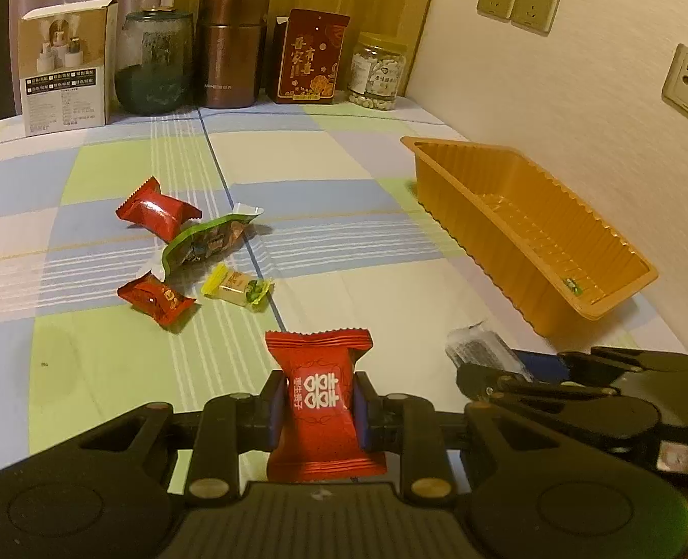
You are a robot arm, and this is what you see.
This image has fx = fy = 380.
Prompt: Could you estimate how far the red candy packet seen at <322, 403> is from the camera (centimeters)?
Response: Approximately 13.3 centimetres.

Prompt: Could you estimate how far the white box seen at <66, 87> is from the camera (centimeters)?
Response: Approximately 36.5 centimetres.

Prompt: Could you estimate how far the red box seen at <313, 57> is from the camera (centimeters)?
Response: Approximately 54.8 centimetres.

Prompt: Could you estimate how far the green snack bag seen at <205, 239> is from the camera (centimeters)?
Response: Approximately 27.1 centimetres.

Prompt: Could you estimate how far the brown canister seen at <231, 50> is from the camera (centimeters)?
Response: Approximately 47.9 centimetres.

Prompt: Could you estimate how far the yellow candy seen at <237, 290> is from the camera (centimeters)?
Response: Approximately 25.8 centimetres.

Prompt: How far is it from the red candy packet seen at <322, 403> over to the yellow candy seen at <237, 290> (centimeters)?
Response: Approximately 14.7 centimetres.

